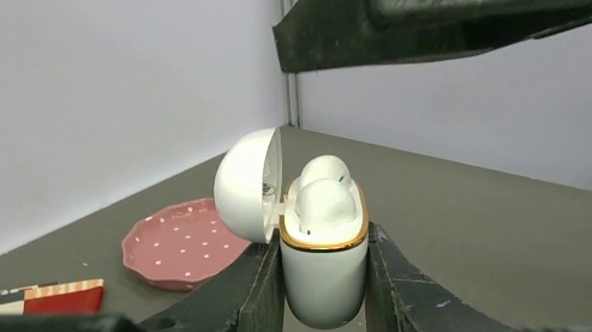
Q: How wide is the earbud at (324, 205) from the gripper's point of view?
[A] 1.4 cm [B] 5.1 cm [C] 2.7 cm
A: A
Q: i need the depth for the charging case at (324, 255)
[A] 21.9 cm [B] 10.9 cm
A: B
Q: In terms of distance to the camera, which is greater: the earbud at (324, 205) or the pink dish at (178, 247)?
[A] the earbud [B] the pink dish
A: B
